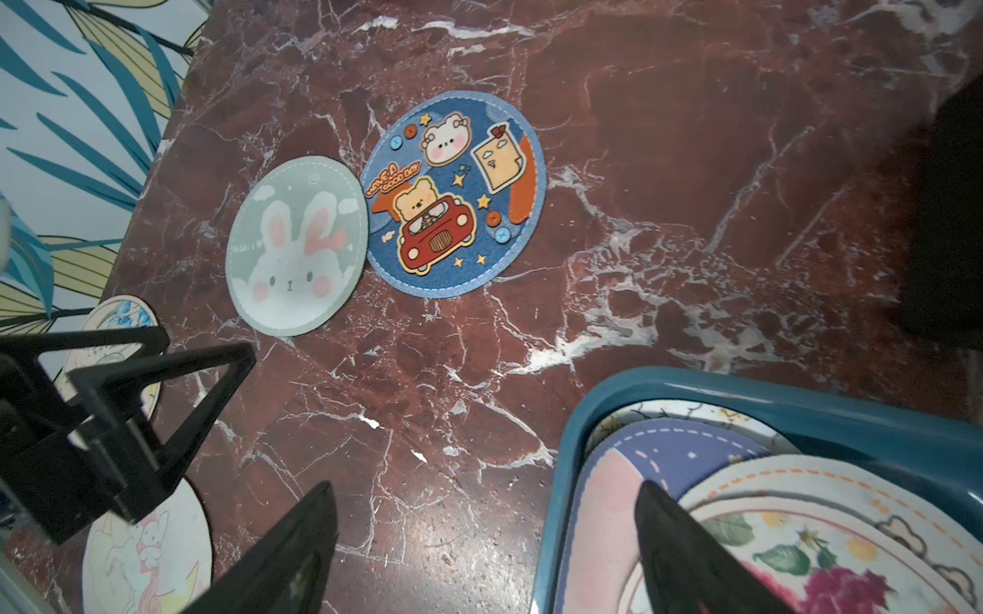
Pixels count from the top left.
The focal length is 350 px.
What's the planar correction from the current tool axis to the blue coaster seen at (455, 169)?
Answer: 0.026 metres left / 0.048 metres up
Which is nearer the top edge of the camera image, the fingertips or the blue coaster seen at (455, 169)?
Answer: the blue coaster seen at (455, 169)
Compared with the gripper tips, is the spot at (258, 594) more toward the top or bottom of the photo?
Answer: bottom
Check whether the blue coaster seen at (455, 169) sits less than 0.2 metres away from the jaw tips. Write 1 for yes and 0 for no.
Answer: 0
